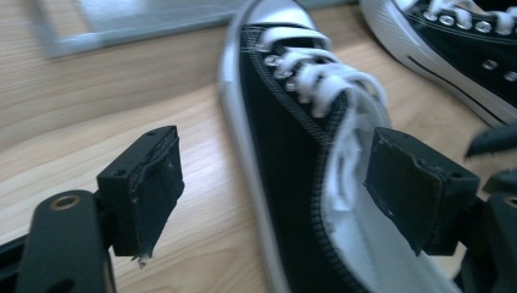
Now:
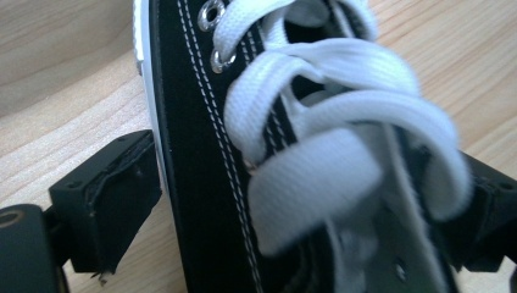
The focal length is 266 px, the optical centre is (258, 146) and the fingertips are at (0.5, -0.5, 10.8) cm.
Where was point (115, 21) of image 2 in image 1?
[200, 70]
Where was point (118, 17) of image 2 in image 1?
[203, 69]
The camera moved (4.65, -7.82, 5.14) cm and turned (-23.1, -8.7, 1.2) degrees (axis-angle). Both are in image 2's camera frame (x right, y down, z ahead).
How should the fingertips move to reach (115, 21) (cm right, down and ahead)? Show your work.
In image 1: (200, 70)
Lens distortion: small
Corrected for the turn = (200, 70) rotated by (23.1, 8.7, -1.2) degrees = (230, -65)
Shift in x = 230 - 115 = 115 px
Pixels from centre = 230 - 258 = -28 px
Depth = (focal length × move right - pixels from centre × move ahead) / shift = (266 × 4.65 - (-28) × 5.14) / 115 = (1236.9 - (-143.92)) / 115 = 1380.82 / 115 = 12.0 cm
Right of the camera ≈ -6.6 cm
Down from the camera ≈ -5.7 cm
From the fingertips = (right, down, depth) - fingertips = (-6.6, -5.7, 12.0) - (0.5, -0.5, 10.8) = (-7.1, -5.2, 1.2) cm
Is that point where the fingertips would close? no
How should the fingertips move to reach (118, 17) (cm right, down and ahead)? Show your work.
In image 1: (203, 69)
Lens distortion: small
Corrected for the turn = (203, 69) rotated by (23.1, 8.7, -1.2) degrees = (234, -66)
Shift in x = 234 - 118 = 116 px
Pixels from centre = 234 - 258 = -24 px
Depth = (focal length × move right - pixels from centre × move ahead) / shift = (266 × 4.65 - (-24) × 5.14) / 116 = (1236.9 - (-123.36)) / 116 = 1360.26 / 116 = 11.7 cm
Right of the camera = (x - centre x) × depth / focal length = (118 - 258) × 11.7 / 266 = -6.2 cm
Down from the camera = (y - centre y) × depth / focal length = (17 - 146) × 11.7 / 266 = -5.7 cm
From the fingertips = (right, down, depth) - fingertips = (-6.2, -5.7, 11.7) - (0.5, -0.5, 10.8) = (-6.7, -5.2, 0.9) cm
Is that point where the fingertips would close? no
